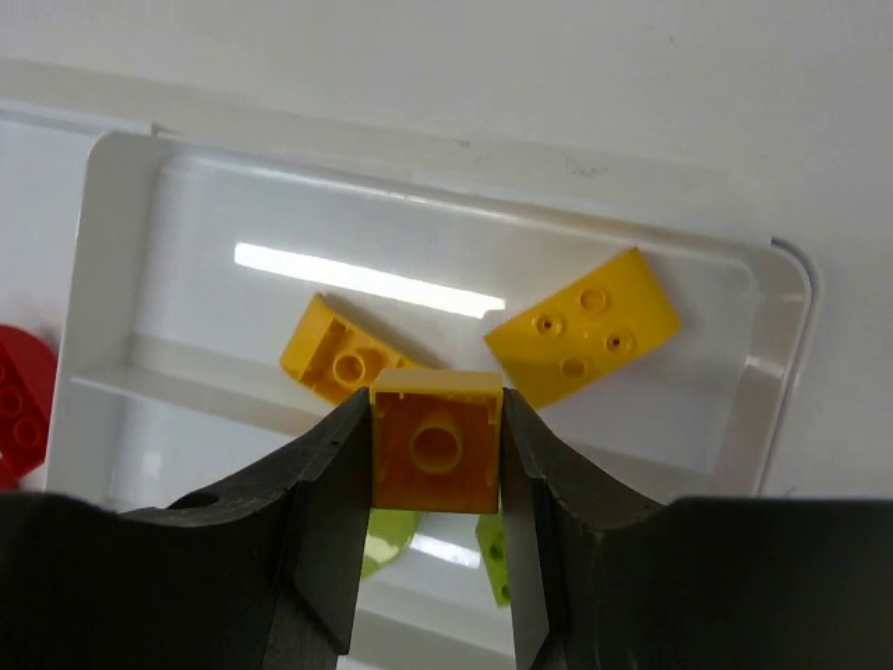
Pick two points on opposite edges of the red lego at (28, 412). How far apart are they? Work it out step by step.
Actual size ≈ 6.2 cm
Edges: (28, 334), (28, 472)
Apparent size = 472 - 334 = 138 px
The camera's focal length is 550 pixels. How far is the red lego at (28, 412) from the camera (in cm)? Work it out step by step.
Depth = focal length · actual size / apparent size = 550 · 6.2 / 138 = 24.7 cm
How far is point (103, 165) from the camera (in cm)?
21.4
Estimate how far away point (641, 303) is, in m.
0.177
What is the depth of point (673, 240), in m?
0.207
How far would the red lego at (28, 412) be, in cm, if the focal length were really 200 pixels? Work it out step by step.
Depth = focal length · actual size / apparent size = 200 · 6.2 / 138 = 9.0 cm
